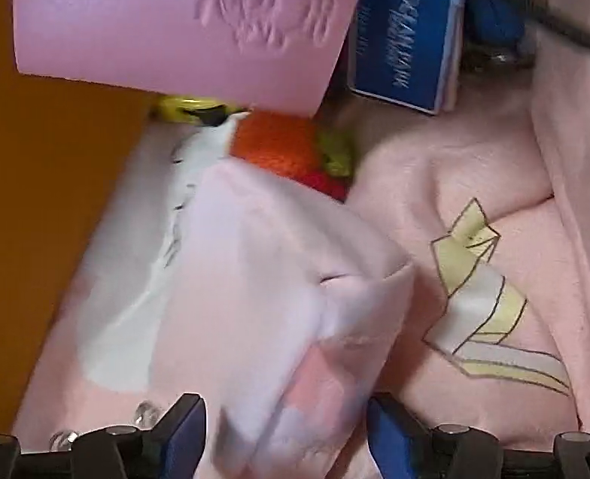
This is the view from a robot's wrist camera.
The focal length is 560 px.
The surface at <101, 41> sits 0.14 metres from the camera.
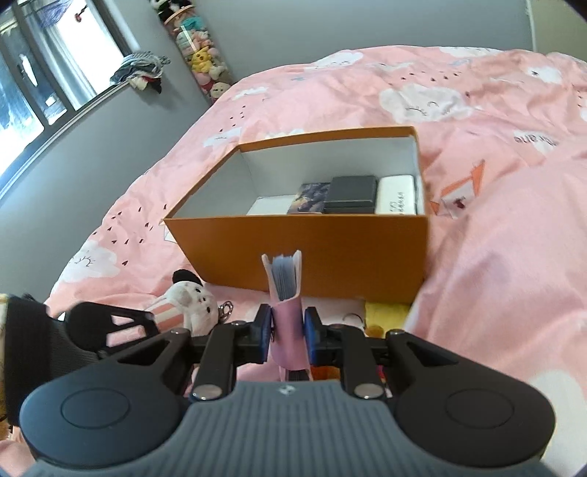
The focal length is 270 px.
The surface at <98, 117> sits 1.09 metres from the camera.
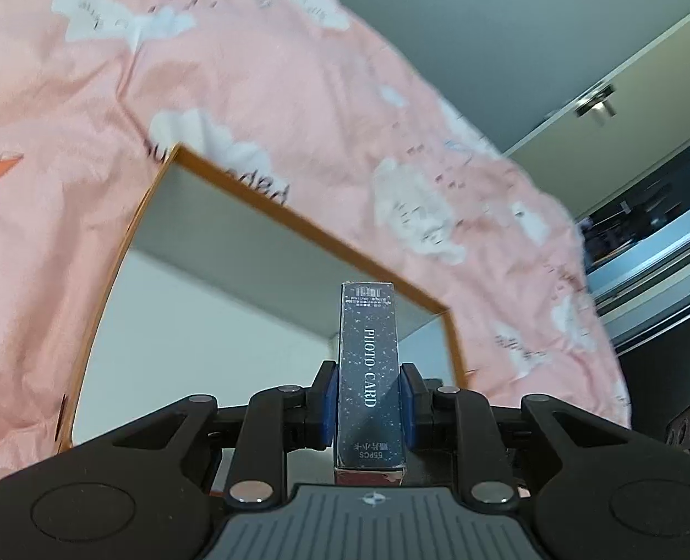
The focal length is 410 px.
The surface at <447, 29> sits 1.42 metres from the camera.
